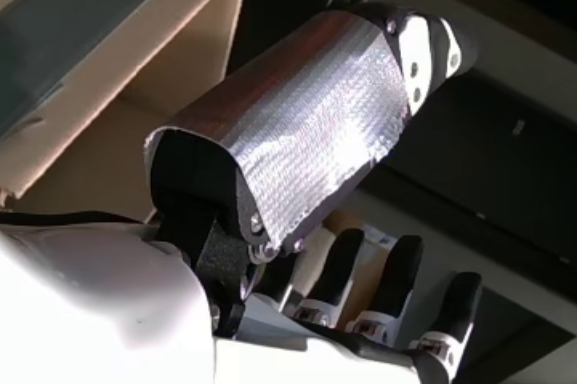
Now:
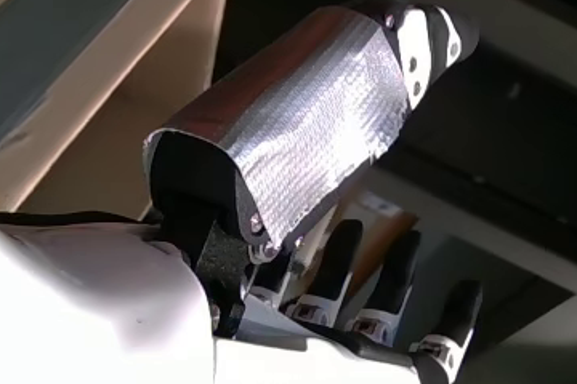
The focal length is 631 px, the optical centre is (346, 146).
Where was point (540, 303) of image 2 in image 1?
[540, 345]
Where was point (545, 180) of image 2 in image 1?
[548, 218]
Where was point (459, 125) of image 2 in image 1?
[463, 160]
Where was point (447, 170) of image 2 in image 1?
[450, 205]
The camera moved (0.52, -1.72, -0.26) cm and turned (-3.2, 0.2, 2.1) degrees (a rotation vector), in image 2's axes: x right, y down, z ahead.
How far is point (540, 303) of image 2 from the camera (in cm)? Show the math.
In image 1: (540, 345)
Lens distortion: small
Corrected for the turn = (540, 345) rotated by (3.2, -0.2, -2.1) degrees = (541, 300)
Parallax in y = 300 - 303 = -3 px, too small to triangulate
Depth by eye ≈ 304.6 cm
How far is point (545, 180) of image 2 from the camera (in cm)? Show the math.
In image 1: (548, 218)
Lens distortion: small
Corrected for the turn = (548, 218) rotated by (3.2, -0.2, -2.1) degrees = (547, 175)
Parallax in y = 175 - 180 = -5 px, too small to triangulate
Depth by eye ≈ 277.8 cm
